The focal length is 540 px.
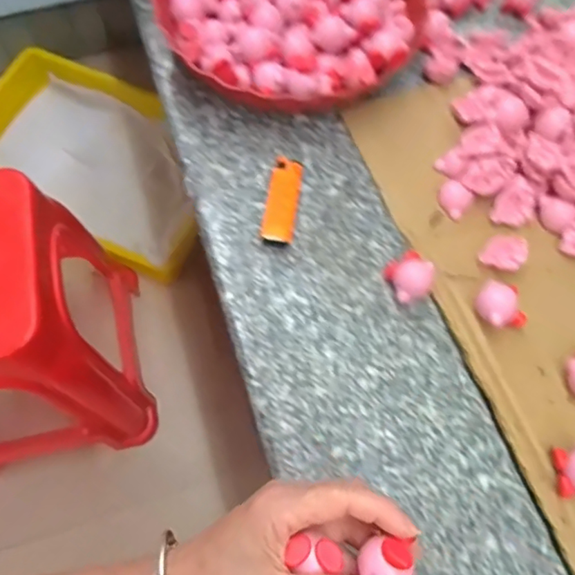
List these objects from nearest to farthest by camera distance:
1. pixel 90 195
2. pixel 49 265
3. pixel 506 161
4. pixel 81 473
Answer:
1. pixel 506 161
2. pixel 49 265
3. pixel 81 473
4. pixel 90 195

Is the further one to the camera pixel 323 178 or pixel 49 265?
pixel 49 265

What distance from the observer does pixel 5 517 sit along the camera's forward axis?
106.7cm

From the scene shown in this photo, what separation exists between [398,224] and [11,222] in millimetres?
544

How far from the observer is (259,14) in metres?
0.473

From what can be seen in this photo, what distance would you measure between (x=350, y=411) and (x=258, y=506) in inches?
4.81

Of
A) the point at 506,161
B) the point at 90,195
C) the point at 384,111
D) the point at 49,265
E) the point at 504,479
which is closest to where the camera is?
the point at 504,479

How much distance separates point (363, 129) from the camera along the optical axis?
20.48 inches

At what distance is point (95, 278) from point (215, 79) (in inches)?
33.67

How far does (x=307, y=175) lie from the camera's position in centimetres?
46.8

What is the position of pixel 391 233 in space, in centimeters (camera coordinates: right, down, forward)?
(8.7, -4.5, 45.0)

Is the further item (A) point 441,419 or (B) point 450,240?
(B) point 450,240

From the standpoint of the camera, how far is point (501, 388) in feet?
1.267

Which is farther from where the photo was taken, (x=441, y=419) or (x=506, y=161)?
(x=506, y=161)

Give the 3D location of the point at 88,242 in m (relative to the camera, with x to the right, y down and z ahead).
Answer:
(-0.370, -0.083, 1.006)

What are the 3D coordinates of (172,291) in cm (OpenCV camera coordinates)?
(-24.8, 0.8, 116.4)

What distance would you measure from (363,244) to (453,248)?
75mm

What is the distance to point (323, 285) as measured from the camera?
0.427m

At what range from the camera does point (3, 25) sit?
1.328 m

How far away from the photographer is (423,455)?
1.244ft

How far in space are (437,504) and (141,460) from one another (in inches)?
36.73

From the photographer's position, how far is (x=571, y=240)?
0.434 m

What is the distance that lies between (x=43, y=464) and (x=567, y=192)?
42.65 inches
